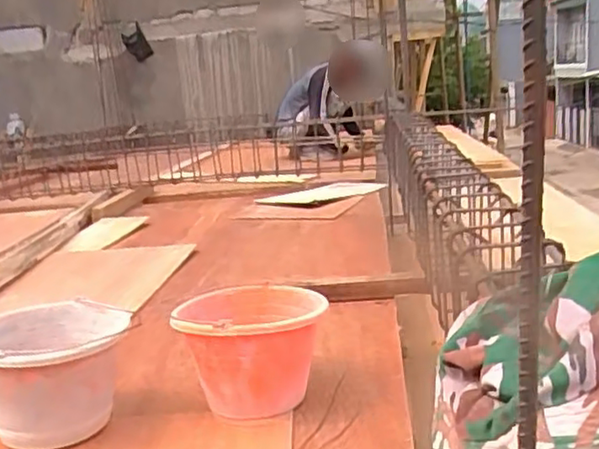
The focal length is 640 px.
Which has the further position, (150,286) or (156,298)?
(150,286)

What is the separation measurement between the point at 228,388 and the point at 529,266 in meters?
0.75

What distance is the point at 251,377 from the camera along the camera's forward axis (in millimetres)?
1008

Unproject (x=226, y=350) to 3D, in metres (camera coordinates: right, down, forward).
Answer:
(-0.111, 0.192, 0.980)

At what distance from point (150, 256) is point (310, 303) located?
1.18m

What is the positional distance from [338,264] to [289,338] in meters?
1.06

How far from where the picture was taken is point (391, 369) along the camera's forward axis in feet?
3.83

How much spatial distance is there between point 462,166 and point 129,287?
1.03 metres

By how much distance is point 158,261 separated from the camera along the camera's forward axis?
2111 millimetres

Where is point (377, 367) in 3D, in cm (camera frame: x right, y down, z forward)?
(14.3, 26.3, 118.7)

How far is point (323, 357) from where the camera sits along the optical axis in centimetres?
127.0

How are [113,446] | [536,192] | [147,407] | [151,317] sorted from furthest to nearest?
[151,317] > [147,407] > [113,446] > [536,192]

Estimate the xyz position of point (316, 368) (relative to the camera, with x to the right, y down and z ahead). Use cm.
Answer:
(3.2, 27.0, 120.3)

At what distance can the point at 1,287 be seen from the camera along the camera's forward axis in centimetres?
189.2

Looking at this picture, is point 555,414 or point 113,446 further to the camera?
point 113,446

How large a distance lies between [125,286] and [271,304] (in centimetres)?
92.3

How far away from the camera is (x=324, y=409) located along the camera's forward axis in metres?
1.04

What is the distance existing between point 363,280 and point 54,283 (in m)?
0.98

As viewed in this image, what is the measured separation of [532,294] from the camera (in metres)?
0.36

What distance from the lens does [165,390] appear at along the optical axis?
1156mm

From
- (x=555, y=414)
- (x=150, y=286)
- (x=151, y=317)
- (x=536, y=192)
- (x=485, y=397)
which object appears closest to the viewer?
(x=536, y=192)

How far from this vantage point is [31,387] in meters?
0.90

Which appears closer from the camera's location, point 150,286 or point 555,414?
point 555,414
